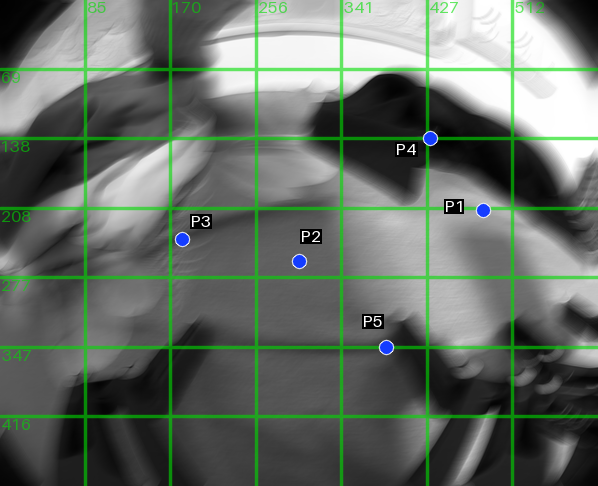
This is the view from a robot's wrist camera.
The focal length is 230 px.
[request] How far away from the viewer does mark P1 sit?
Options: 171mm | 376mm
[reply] 171mm
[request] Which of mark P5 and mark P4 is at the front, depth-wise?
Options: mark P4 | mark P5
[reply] mark P5
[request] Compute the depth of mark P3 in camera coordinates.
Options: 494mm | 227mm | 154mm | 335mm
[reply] 154mm
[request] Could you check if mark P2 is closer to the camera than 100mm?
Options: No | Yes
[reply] No
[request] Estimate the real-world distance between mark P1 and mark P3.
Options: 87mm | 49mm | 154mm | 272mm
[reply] 272mm
